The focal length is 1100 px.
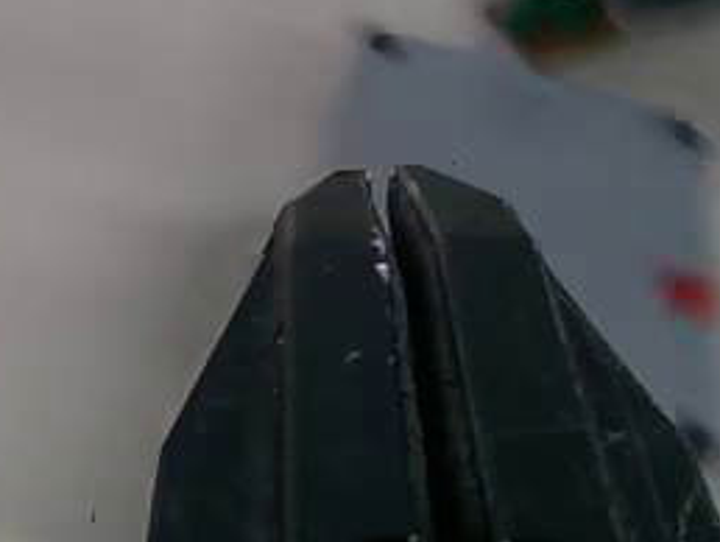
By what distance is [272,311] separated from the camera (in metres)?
0.074

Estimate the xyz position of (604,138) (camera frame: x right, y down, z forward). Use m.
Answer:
(0.048, -0.026, 0.219)

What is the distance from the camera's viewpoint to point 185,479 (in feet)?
0.210

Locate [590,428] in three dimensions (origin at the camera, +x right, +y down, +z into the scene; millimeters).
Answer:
(13, 9, 66)

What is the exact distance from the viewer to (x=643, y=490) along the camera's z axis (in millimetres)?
64

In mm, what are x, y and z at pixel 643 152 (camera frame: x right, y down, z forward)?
(55, -24, 219)

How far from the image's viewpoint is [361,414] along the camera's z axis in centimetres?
6.5

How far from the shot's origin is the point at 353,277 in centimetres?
7.4

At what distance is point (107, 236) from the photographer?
23.1 cm

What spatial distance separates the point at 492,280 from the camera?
74mm

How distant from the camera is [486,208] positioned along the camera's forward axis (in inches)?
3.18

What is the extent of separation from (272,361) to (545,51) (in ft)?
0.825

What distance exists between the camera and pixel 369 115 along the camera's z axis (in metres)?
0.209
